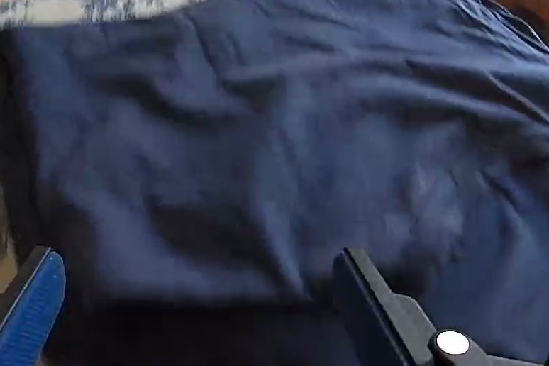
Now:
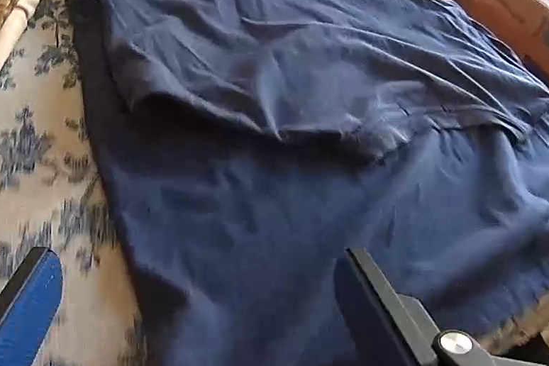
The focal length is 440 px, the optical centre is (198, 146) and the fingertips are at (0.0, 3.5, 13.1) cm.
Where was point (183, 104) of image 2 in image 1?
[157, 304]
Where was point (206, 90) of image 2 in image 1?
[186, 232]
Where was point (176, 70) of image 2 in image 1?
[139, 210]
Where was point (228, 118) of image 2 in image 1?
[224, 294]
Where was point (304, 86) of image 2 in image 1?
[324, 183]
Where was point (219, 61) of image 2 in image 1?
[198, 161]
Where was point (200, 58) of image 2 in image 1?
[170, 170]
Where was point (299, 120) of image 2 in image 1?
[326, 247]
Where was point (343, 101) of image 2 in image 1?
[378, 192]
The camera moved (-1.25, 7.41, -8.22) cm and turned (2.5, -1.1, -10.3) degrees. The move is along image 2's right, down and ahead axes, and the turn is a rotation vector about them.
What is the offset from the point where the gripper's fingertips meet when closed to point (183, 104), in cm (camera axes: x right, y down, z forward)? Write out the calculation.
Match in image 1: (157, 304)
Lens distortion: small
With the camera's turn undone = (157, 304) rotated by (-2.5, 1.1, 10.3) degrees = (135, 316)
Parallax in y = 316 - 104 = 212 px
Pixels from centre = 316 - 146 = 170 px
Depth = (focal length × move down - pixels from centre × move ahead) / parallax = (440 × 7.41 - 170 × (-8.22)) / 212 = (3260.4 - (-1397.4)) / 212 = 4657.8 / 212 = 22.0 cm
Right of the camera = (x - centre x) × depth / focal length = (183 - 198) × 22.0 / 440 = -0.8 cm
Down from the camera = (y - centre y) × depth / focal length = (104 - 146) × 22.0 / 440 = -2.1 cm
From the fingertips = (right, down, depth) - fingertips = (-0.8, -2.1, 22.0) - (0.0, 3.5, 13.1) = (-0.8, -5.6, 8.9) cm
Would the fingertips close on that exact spot? no
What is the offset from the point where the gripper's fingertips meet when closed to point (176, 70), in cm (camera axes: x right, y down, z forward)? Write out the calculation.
Match in image 1: (139, 210)
Lens distortion: small
With the camera's turn undone = (139, 210) rotated by (-2.5, 1.1, 10.3) degrees = (135, 219)
Parallax in y = 219 - 70 = 149 px
Pixels from centre = 219 - 146 = 73 px
Depth = (focal length × move down - pixels from centre × move ahead) / parallax = (440 × 7.41 - 73 × (-8.22)) / 149 = (3260.4 - (-600.06)) / 149 = 3860.46 / 149 = 25.9 cm
Right of the camera = (x - centre x) × depth / focal length = (176 - 198) × 25.9 / 440 = -1.3 cm
Down from the camera = (y - centre y) × depth / focal length = (70 - 146) × 25.9 / 440 = -4.5 cm
From the fingertips = (right, down, depth) - fingertips = (-1.3, -4.5, 25.9) - (0.0, 3.5, 13.1) = (-1.3, -8.0, 12.8) cm
Would the fingertips close on that exact spot? no
